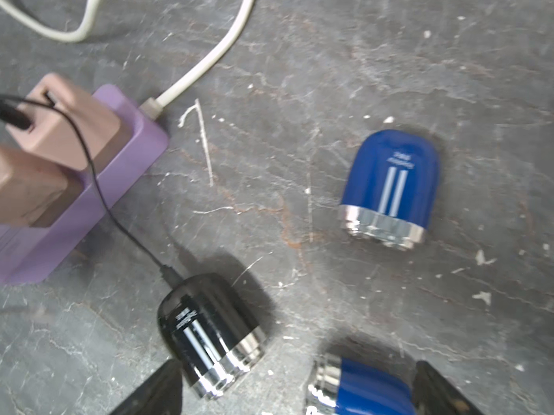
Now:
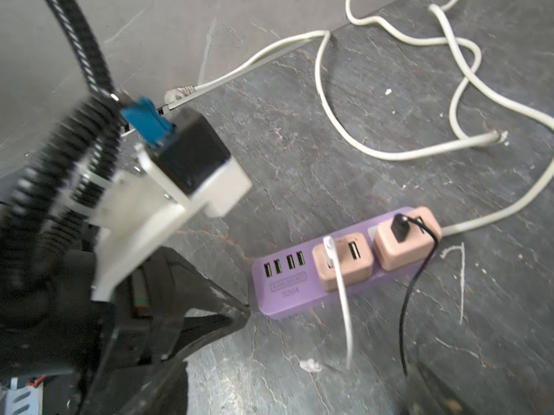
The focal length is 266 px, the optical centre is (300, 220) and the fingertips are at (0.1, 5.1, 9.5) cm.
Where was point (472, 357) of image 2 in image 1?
[227, 211]
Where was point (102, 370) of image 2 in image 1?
out of view
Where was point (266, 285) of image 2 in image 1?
out of view
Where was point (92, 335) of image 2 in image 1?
out of view
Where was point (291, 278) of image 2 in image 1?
[7, 234]
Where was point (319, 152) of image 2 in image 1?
[22, 66]
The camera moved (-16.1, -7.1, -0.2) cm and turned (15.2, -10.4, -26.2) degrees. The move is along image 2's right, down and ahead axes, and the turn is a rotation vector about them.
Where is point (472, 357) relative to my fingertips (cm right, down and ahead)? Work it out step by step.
In image 1: (227, 211)
Lens distortion: small
Corrected for the turn = (227, 211) rotated by (-15.2, 10.4, 26.2) degrees = (270, 259)
Parallax in x = 270 - 472 = -202 px
Pixels from centre = 270 - 300 = -30 px
Depth = (focal length × move right - pixels from centre × move ahead) / parallax = (266 × (-16.1) - (-30) × (-0.2)) / (-202) = (-4282.6 - 6) / (-202) = -4288.6 / (-202) = 21.2 cm
Right of the camera ≈ 13.8 cm
Down from the camera ≈ 10.2 cm
Offset = (right, down, depth) - fingertips = (13.8, 10.2, 21.2) - (0.1, 5.1, 9.5) = (13.7, 5.1, 11.7) cm
Between the fingers? no
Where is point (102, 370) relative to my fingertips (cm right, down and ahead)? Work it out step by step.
In image 1: out of view, so can't triangulate
Depth ≈ 11.3 cm
Right of the camera ≈ -8.4 cm
Down from the camera ≈ 6.0 cm
Offset = (right, down, depth) - fingertips = (-8.4, 6.0, 11.3) - (0.1, 5.1, 9.5) = (-8.5, 0.9, 1.8) cm
Between the fingers? no
